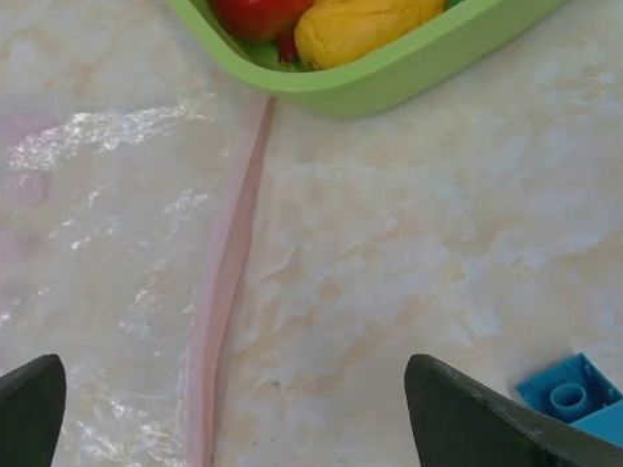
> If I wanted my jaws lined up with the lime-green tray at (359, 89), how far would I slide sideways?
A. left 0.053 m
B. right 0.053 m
B.
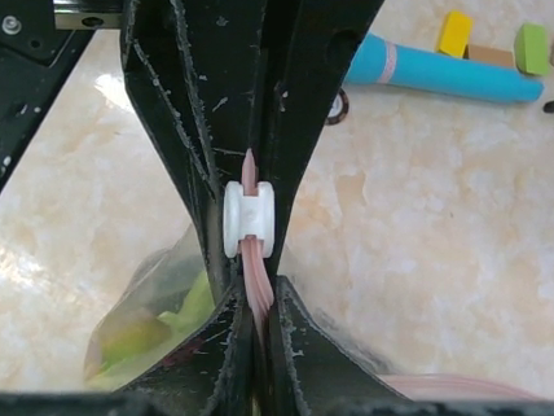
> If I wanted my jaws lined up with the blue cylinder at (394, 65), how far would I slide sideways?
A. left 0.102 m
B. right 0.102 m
B.
